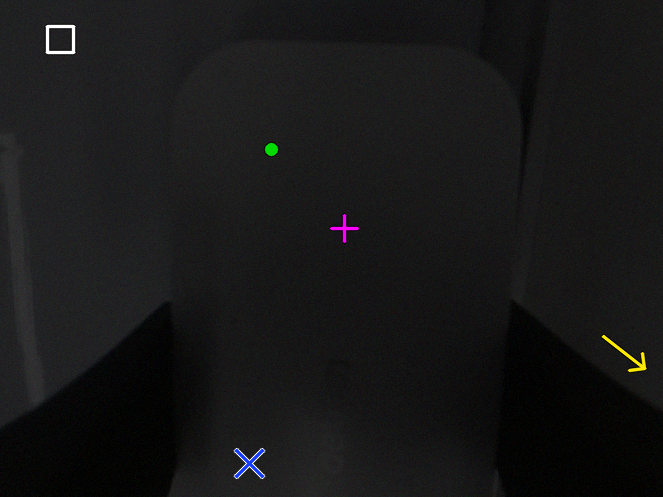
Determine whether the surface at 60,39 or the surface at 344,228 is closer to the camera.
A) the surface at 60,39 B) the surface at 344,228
B
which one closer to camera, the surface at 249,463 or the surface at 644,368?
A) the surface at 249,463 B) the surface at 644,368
A
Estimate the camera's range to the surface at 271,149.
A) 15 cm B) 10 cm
B
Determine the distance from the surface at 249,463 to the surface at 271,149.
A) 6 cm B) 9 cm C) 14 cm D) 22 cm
A
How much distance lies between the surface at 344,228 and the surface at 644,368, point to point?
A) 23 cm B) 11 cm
B
